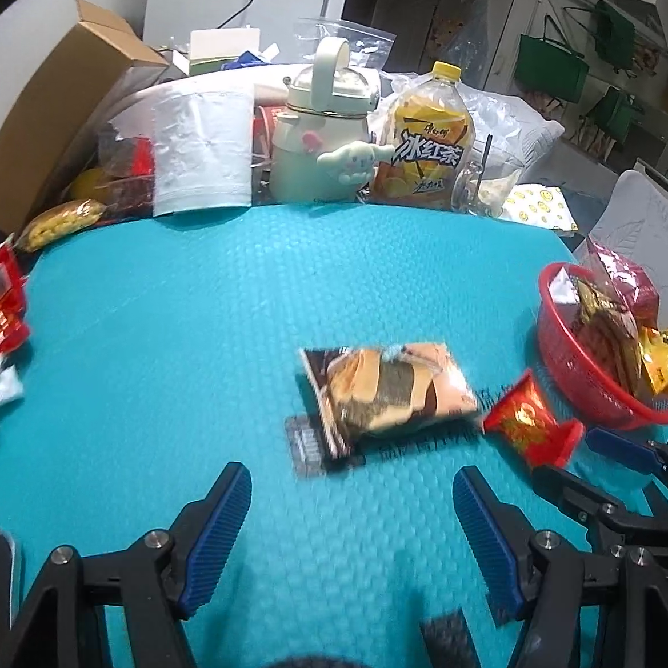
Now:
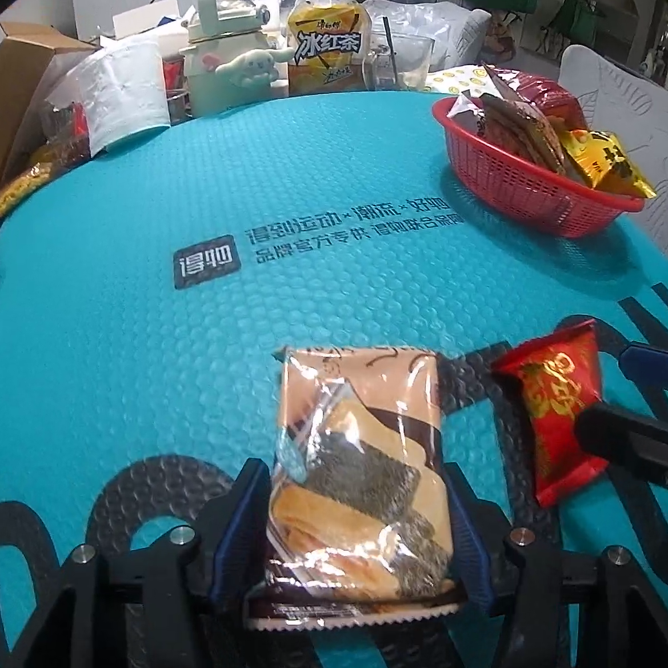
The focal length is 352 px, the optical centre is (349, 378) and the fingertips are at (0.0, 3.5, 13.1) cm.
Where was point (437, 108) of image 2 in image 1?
[542, 279]
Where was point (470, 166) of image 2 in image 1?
[556, 352]
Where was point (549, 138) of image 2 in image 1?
[637, 356]
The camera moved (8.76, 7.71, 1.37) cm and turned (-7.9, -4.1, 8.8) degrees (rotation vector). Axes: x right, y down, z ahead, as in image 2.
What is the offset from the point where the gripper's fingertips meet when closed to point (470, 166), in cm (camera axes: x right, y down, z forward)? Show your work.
Match in image 1: (556, 352)
Lens distortion: too large to triangulate
Estimated depth ≈ 19.6 cm
Right of the camera ≈ 8.2 cm
Down from the camera ≈ -14.3 cm
Offset = (right, down, depth) − fingertips = (8.2, -14.3, 19.6) − (0.0, 3.5, 13.1) = (8.2, -17.8, 6.5) cm
If I closed now, would that point be between the fingertips? no
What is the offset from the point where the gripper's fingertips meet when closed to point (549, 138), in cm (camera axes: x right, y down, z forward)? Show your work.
Match in image 1: (637, 356)
Lens distortion: too large to triangulate
Estimated depth ≈ 15.4 cm
Right of the camera ≈ 12.5 cm
Down from the camera ≈ -15.0 cm
Offset = (right, down, depth) − fingertips = (12.5, -15.0, 15.4) − (0.0, 3.5, 13.1) = (12.5, -18.5, 2.3) cm
If I closed now, would that point be between the fingertips? no
